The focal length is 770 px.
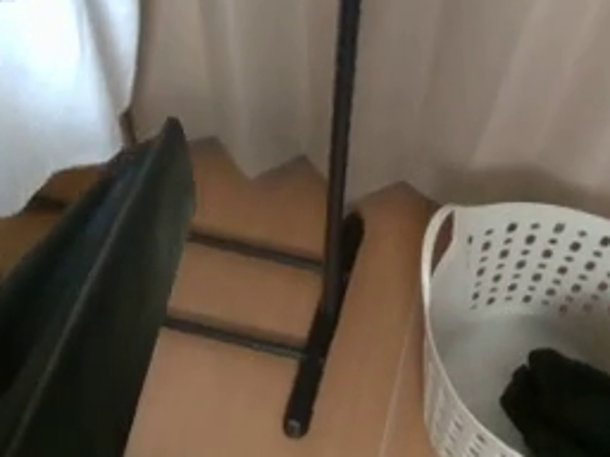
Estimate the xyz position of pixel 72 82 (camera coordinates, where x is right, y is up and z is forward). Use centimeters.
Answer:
(-27.8, 18.0, 97.0)

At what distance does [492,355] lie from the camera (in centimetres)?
124.9

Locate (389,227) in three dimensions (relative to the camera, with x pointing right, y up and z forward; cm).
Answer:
(16.3, 0.3, 143.1)

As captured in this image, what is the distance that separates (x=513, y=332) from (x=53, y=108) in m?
0.79

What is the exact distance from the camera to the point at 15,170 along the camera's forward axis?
0.99 meters

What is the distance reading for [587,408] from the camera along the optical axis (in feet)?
2.96

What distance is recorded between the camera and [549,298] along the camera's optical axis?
1.23 meters

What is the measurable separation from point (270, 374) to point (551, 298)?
47.7cm

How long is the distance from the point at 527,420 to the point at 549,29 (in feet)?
1.73

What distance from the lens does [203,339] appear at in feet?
4.27

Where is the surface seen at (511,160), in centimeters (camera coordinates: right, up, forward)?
(34.8, 11.4, 124.4)

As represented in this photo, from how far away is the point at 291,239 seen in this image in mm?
1408

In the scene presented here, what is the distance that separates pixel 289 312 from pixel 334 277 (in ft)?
0.62

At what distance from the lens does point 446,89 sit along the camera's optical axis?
1.19 m

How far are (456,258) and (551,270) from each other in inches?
8.30

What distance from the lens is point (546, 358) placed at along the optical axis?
1.20m

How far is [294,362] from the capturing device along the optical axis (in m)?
1.28
